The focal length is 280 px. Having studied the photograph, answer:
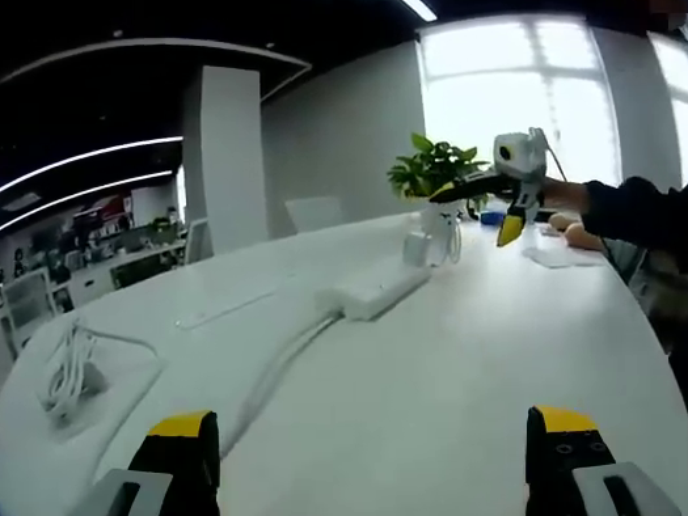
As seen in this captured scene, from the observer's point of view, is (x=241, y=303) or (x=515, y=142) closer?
(x=515, y=142)

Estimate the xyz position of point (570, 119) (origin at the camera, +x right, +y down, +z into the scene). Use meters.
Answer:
(1.766, -1.197, 1.462)

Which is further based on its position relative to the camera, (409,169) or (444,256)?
(409,169)

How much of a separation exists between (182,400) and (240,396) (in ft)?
0.193

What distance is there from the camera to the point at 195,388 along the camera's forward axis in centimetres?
21.1

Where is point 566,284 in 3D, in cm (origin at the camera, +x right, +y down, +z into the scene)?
(36.5, 3.4, 34.7)

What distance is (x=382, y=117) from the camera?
256.0 cm

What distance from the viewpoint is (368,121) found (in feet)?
8.751

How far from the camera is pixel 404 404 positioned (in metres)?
0.176

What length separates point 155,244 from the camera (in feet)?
7.116

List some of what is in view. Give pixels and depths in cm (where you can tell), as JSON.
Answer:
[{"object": "potted plant", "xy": [434, 169], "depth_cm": 86.3}, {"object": "flat socket panel", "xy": [229, 304], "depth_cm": 42.9}, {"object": "white power strip", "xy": [380, 292], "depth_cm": 34.2}, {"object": "white desk", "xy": [459, 389], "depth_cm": 18.0}, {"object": "coiled cable", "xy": [70, 373]}]

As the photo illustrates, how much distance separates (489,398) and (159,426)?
203mm

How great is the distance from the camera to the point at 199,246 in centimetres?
170.8

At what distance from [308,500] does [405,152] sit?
107.31 inches

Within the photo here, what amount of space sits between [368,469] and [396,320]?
0.201m

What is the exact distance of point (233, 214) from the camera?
270.2 centimetres

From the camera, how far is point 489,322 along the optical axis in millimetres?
275

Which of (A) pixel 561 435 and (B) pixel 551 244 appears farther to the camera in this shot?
(B) pixel 551 244
